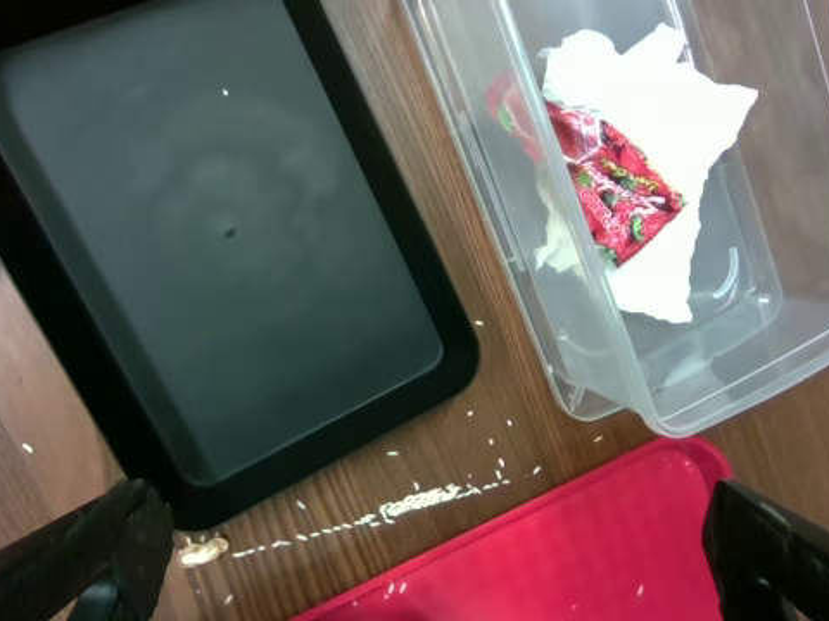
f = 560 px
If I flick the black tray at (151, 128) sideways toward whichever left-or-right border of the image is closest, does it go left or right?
left

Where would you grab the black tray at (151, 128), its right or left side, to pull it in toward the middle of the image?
right

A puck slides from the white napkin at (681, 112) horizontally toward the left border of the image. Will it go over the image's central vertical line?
yes

